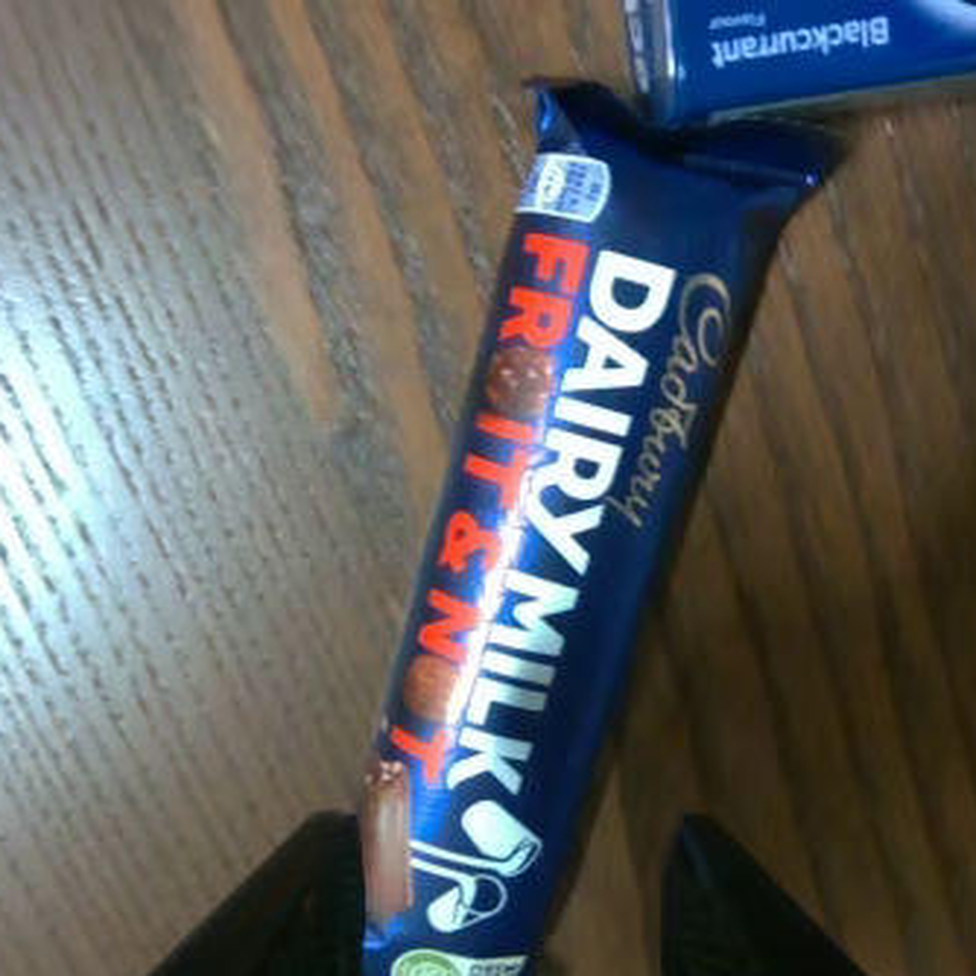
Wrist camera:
how much sideways and how much vertical for the gripper to target the blue packet located at x=656, y=208
No need to be exact. Tell me briefly. 0.02 m to the right and 0.06 m up, roughly.
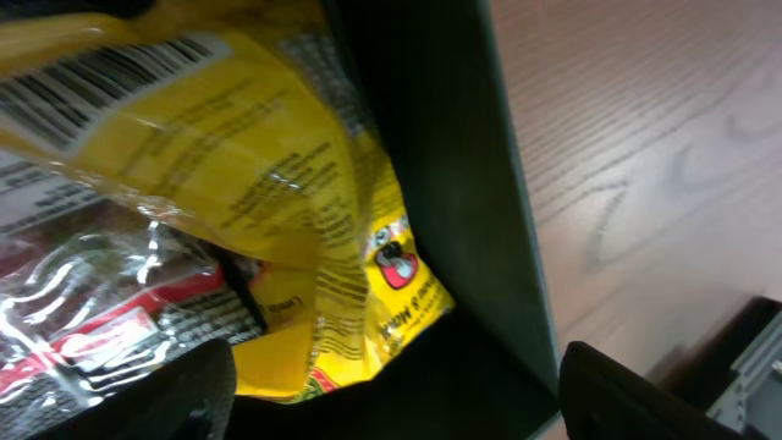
how much sideways and how much vertical for the gripper to target the puffed yellow packet
No need to be exact. Tell me briefly. 0.04 m to the left and 0.05 m up, roughly.
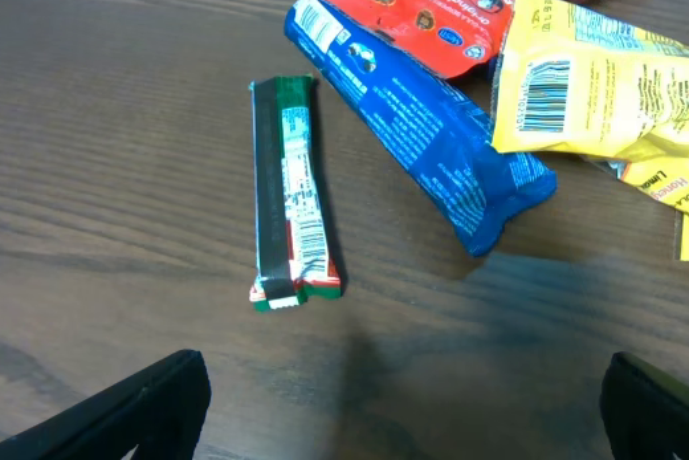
how much sideways and how much vertical for the gripper to target the puffed yellow packet located at x=615, y=96
No need to be exact. Tell me briefly. 0.09 m to the right and 0.04 m up, roughly.
